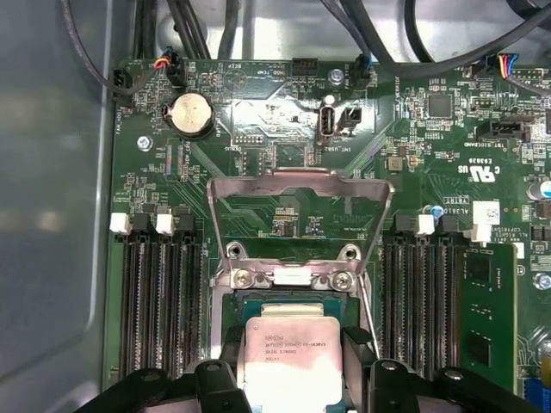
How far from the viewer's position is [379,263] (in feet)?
0.54

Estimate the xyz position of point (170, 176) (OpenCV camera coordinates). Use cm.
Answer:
(-5.1, -1.7, 16.9)

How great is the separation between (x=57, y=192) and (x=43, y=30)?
59 mm

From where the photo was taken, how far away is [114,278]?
0.539 feet

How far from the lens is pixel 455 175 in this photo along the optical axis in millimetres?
167

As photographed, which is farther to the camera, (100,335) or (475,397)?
(100,335)

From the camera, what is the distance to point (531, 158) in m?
0.17

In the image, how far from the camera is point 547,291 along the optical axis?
16.2cm

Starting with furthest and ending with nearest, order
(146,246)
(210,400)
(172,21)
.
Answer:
1. (172,21)
2. (146,246)
3. (210,400)

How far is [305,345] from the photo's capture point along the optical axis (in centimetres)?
15.5

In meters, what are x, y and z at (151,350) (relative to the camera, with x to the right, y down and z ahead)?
(-0.058, 0.067, 0.162)

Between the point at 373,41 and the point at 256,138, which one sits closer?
the point at 373,41

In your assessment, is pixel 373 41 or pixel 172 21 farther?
pixel 172 21

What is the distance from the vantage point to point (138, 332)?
0.534ft

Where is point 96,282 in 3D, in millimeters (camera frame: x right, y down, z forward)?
(-83, 34, 160)

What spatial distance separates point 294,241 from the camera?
0.544 feet

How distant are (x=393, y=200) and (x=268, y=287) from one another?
7.4cm

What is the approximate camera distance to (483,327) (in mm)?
142

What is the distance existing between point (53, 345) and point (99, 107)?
0.11 m

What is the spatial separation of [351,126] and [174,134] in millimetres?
88

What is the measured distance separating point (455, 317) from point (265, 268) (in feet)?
0.30

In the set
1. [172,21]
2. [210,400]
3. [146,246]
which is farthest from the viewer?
[172,21]
